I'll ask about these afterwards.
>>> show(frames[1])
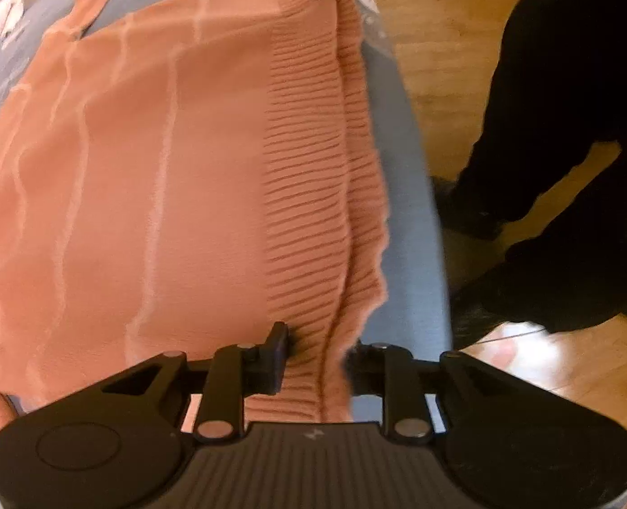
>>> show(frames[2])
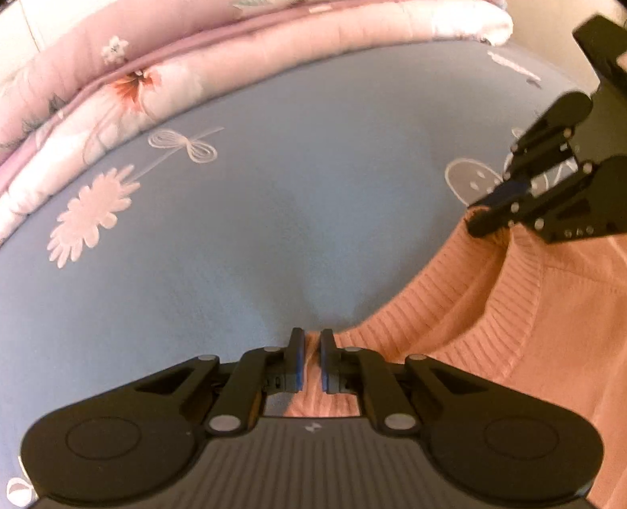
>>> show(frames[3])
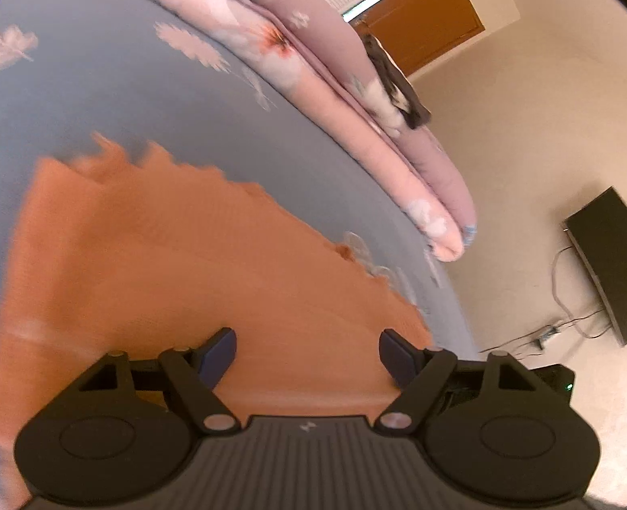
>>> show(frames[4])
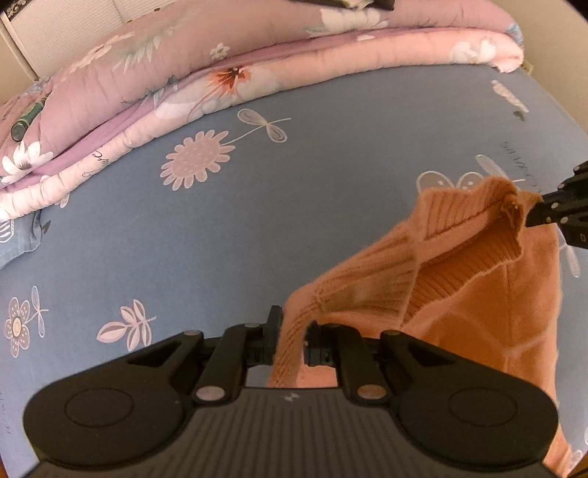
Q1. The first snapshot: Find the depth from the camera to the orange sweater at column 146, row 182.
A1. 20 cm

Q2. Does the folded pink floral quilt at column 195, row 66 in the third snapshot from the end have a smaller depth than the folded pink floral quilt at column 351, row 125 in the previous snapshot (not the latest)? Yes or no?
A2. yes

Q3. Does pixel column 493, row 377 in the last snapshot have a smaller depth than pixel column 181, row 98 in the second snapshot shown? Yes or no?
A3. yes

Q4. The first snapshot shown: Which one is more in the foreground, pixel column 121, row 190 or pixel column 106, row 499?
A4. pixel column 106, row 499

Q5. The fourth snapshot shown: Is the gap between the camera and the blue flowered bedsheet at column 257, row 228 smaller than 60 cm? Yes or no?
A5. yes

